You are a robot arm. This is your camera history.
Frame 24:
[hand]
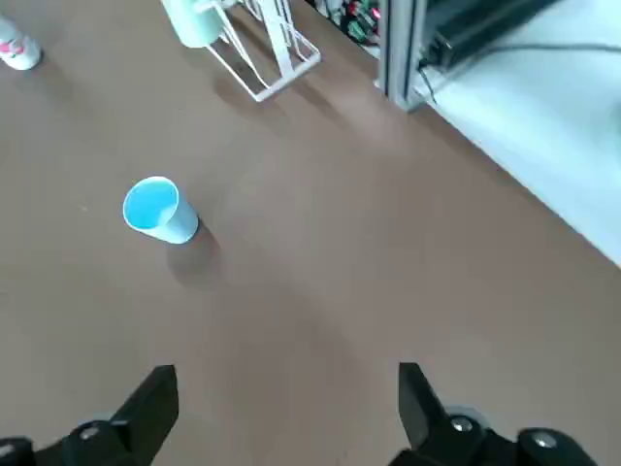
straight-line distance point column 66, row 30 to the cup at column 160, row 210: 52 centimeters
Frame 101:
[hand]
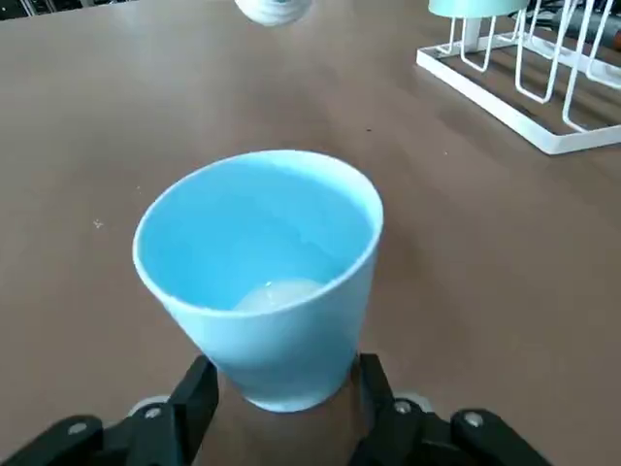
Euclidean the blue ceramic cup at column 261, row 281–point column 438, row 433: 10 centimeters
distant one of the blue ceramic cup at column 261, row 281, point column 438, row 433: the blue ceramic cup at column 261, row 281
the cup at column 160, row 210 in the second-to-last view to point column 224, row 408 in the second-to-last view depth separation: 8 centimeters
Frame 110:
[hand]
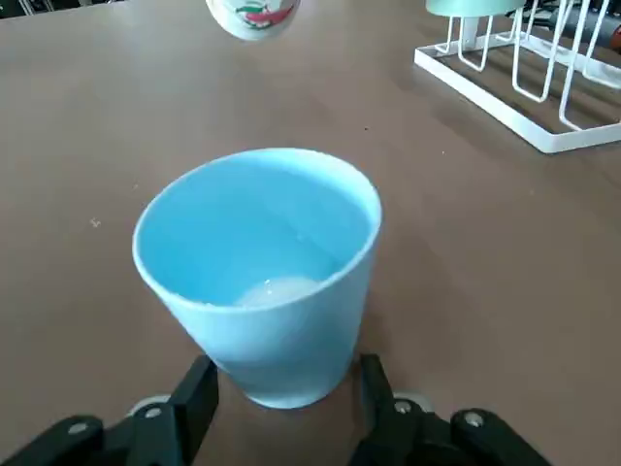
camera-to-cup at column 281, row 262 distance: 17 centimeters
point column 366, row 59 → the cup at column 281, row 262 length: 38 centimeters
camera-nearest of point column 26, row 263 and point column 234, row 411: point column 234, row 411
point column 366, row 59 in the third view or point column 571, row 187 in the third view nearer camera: point column 571, row 187 in the third view
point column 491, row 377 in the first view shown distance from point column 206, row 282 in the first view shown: 37 centimeters
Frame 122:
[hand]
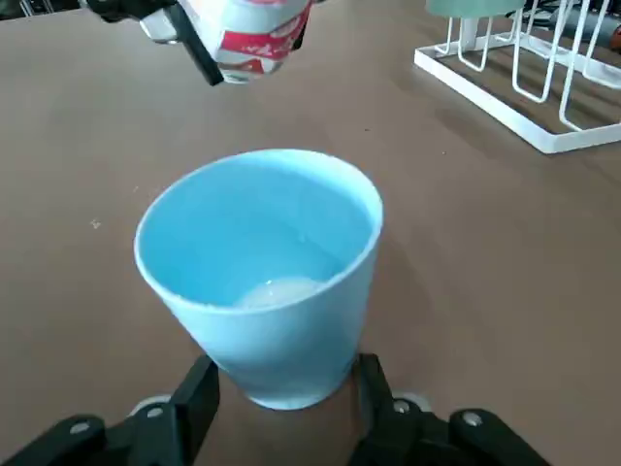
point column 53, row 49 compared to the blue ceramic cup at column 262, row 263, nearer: the blue ceramic cup at column 262, row 263
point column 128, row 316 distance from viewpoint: 20 centimeters
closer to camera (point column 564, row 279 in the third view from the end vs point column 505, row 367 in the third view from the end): point column 505, row 367 in the third view from the end
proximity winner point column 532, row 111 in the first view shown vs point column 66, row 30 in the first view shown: point column 532, row 111 in the first view shown
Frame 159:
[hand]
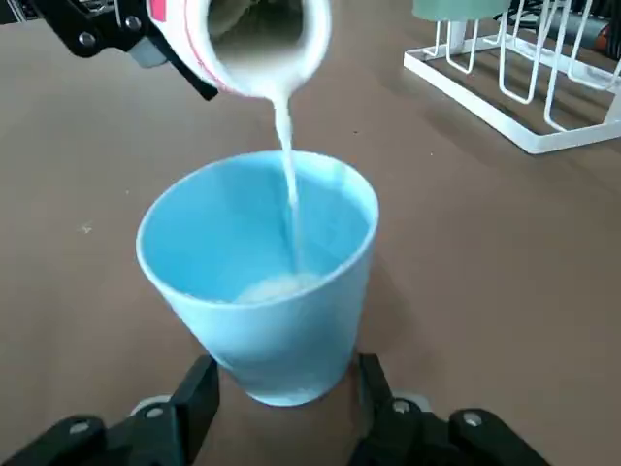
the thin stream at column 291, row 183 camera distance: 14 centimeters
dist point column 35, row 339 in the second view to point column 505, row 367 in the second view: 23 centimeters
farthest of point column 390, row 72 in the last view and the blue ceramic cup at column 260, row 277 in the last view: point column 390, row 72 in the last view
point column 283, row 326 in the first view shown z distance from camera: 48 centimeters
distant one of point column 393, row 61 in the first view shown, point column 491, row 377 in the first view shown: point column 393, row 61 in the first view shown
